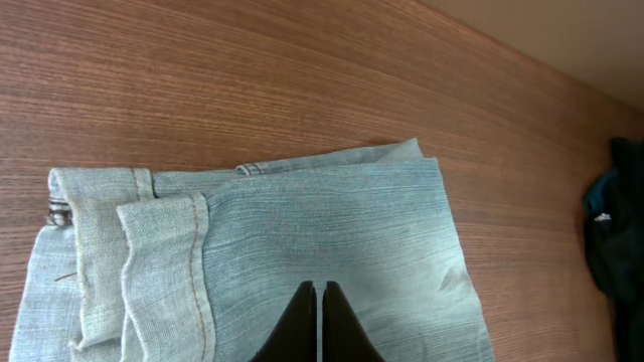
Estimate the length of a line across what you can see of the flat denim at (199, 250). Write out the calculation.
Actual size ~ 26.0 cm
Endpoints: (33, 250), (461, 250)
Apparent size = 461 - 33 = 428 px
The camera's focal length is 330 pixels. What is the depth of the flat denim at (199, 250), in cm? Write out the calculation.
Depth = focal length * actual size / apparent size = 330 * 26.0 / 428 = 20.0 cm
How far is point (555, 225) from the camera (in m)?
0.412
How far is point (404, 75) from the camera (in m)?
0.313
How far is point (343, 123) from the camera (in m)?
0.268
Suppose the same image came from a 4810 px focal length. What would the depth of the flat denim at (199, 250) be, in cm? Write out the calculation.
Depth = focal length * actual size / apparent size = 4810 * 26.0 / 428 = 292.2 cm
